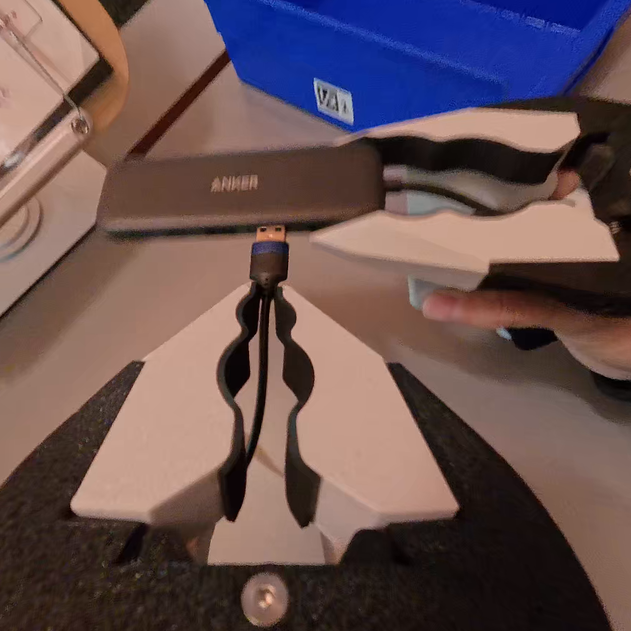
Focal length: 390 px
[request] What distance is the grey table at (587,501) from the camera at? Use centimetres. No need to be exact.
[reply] The grey table at (587,501) sits about 25cm away.
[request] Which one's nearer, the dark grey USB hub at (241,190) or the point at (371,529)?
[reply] That's the point at (371,529).
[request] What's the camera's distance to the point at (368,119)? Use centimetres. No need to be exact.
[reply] Approximately 35cm.
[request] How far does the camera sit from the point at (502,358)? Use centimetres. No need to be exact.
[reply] 29cm.
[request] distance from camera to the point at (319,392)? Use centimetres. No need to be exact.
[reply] Roughly 9cm.
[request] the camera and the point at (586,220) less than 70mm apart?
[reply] no
